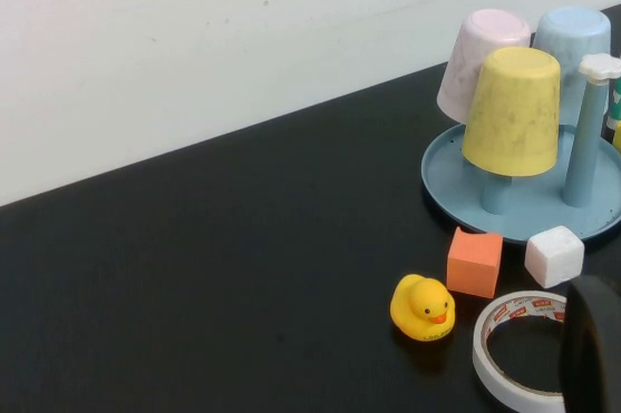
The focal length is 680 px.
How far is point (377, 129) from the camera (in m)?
0.75
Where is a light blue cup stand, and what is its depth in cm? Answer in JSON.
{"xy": [585, 195], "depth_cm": 62.0}
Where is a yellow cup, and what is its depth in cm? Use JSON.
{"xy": [511, 128], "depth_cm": 53.0}
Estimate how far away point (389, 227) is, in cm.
60.7
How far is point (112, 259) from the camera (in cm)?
57.5
